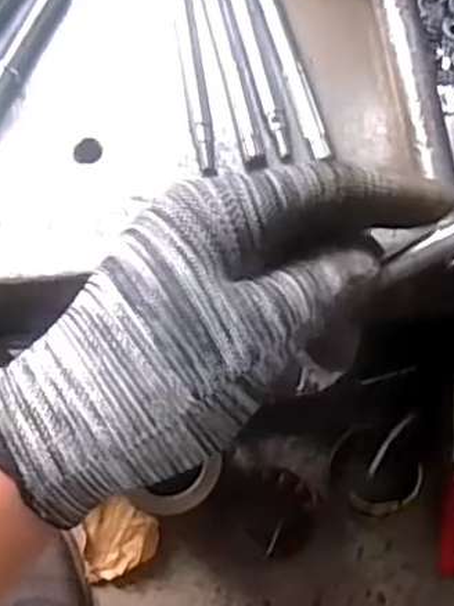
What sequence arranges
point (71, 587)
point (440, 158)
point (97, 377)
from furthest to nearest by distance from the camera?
point (71, 587)
point (440, 158)
point (97, 377)

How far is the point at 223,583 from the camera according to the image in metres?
0.76

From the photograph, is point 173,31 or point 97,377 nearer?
point 97,377

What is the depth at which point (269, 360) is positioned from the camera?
0.25 metres

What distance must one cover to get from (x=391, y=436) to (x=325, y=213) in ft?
1.77

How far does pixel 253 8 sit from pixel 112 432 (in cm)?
25.8

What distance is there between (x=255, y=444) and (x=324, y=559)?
0.416ft

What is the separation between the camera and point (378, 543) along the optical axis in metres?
0.77

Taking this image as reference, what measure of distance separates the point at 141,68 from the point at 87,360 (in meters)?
0.21

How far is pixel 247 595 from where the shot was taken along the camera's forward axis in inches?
29.88

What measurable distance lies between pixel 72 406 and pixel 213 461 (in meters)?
0.43

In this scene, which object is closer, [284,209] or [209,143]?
[284,209]

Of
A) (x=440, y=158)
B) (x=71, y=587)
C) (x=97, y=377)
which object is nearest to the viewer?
(x=97, y=377)

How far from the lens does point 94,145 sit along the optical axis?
40.1 cm

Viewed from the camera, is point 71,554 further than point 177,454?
Yes

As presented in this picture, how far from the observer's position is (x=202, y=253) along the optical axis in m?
0.25

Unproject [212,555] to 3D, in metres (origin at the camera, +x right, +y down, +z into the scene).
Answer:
(-0.014, 0.240, 0.766)

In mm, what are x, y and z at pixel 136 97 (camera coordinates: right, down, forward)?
(-45, -101, 407)

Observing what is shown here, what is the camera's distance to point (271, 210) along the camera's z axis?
257mm

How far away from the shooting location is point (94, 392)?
0.24 m

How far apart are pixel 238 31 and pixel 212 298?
21.6 cm

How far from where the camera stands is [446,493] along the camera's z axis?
76.9 centimetres

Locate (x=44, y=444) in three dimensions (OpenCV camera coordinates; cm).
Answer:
(-5.4, 4.2, 24.2)
